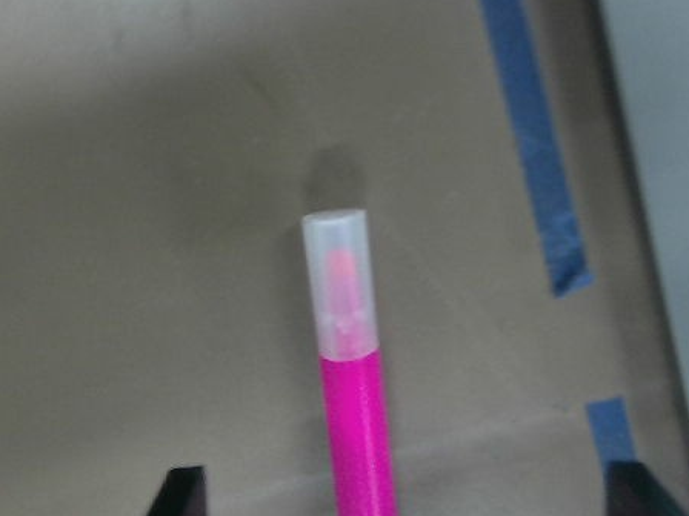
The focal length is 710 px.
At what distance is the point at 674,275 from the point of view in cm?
17.4

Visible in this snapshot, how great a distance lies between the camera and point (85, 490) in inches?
7.97

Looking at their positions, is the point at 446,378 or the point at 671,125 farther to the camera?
the point at 446,378

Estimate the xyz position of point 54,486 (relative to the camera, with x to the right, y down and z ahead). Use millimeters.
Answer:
(-81, 64, 203)

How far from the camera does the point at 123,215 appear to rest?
0.18m

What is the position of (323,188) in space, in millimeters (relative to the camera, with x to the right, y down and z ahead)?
(-5, -18, 182)

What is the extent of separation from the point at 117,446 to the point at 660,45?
0.17 m

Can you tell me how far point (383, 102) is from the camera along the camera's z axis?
177 millimetres

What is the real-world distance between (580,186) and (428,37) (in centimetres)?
5.4

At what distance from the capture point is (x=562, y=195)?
0.18 metres

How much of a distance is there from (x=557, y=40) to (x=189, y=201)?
3.95 inches

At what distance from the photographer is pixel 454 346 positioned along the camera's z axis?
0.624 feet

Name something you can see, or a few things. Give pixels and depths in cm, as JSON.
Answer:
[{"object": "pink pen", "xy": [359, 439], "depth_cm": 18.3}]

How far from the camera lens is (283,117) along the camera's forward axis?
17.8cm

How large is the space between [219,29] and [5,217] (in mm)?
74

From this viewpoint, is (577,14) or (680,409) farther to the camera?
(680,409)

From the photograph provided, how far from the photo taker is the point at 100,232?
0.19 metres
